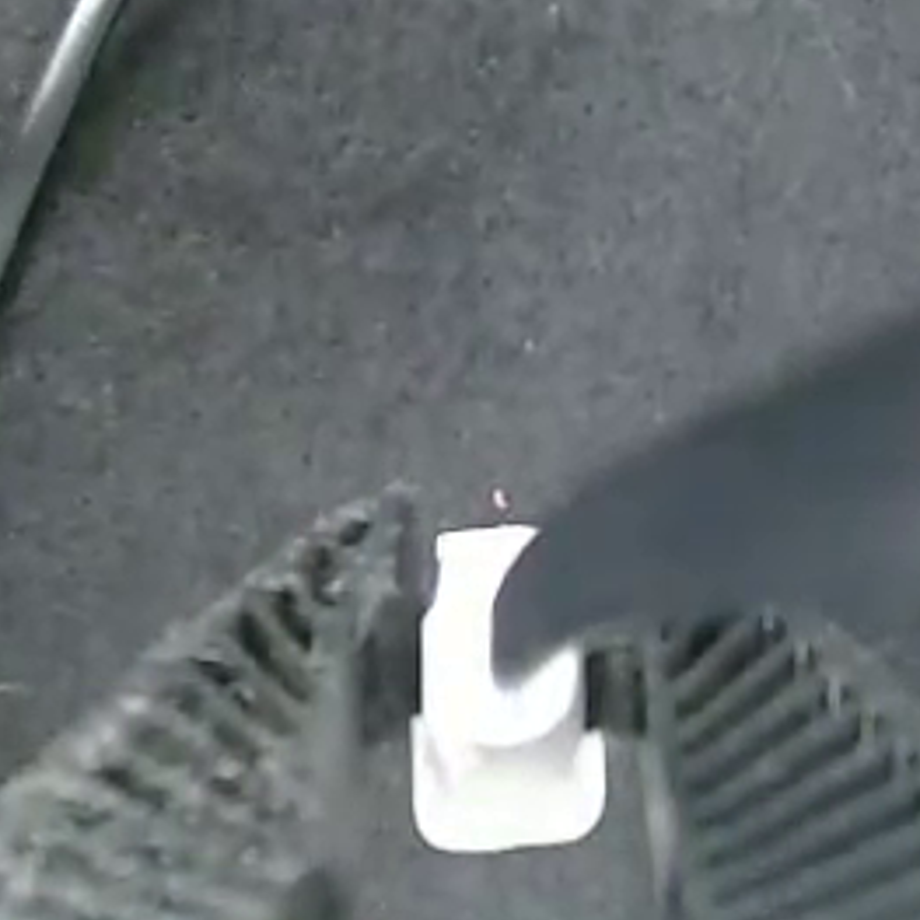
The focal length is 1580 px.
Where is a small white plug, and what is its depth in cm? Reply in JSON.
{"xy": [491, 743], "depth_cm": 11.8}
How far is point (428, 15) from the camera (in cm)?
17.0
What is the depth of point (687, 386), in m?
0.165
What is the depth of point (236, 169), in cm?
17.0
